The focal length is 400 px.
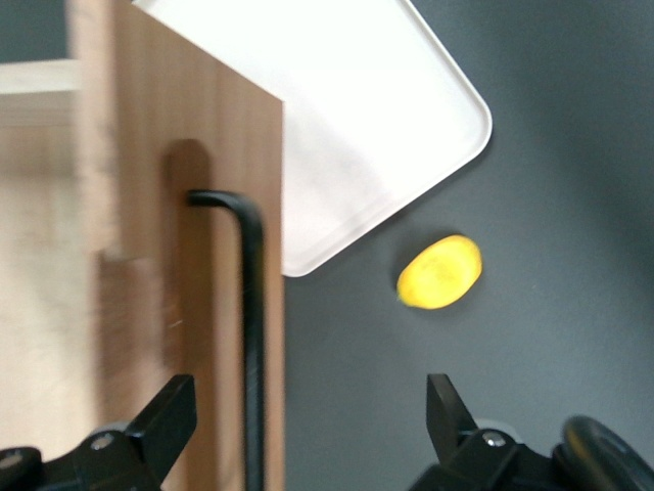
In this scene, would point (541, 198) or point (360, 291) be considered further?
point (360, 291)

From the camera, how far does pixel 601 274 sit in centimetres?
34.8

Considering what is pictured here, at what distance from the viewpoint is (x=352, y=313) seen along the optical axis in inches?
16.73

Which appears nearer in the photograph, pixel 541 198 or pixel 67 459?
pixel 67 459

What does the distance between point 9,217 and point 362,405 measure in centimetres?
35.8

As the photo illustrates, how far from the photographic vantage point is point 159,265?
0.147 m

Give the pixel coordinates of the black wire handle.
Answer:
(250,338)

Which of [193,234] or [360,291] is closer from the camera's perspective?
[193,234]

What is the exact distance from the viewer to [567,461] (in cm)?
8.7

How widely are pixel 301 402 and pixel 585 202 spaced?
0.357 m

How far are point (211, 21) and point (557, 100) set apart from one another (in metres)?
0.368

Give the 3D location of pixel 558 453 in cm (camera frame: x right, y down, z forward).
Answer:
(5.2, 4.8, 9.0)

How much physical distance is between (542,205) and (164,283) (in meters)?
0.333

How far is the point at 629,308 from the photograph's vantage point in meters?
0.344

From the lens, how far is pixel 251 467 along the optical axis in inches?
6.22

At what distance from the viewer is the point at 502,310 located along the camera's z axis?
0.377 metres

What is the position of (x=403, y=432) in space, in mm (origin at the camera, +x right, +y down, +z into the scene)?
(76, 200, 421)

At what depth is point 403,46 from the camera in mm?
377
